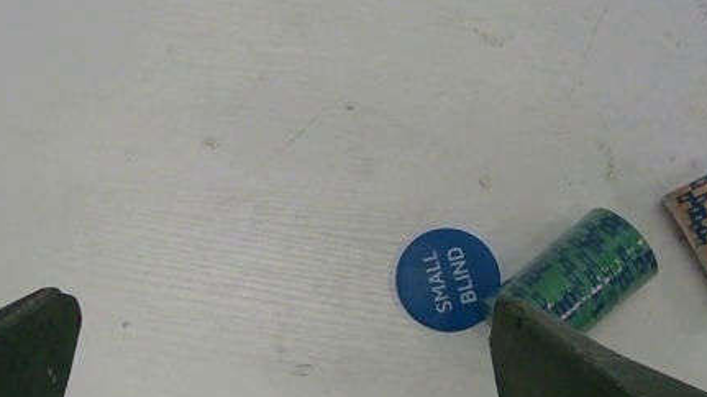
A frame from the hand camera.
1. left or right of the gripper, the blue disc at column 447, row 279?
right
2. Tell me whether the jaws would still fall short of the blue disc at column 447, row 279 once pushed 5.2 centimetres along their axis. Yes or no?
yes
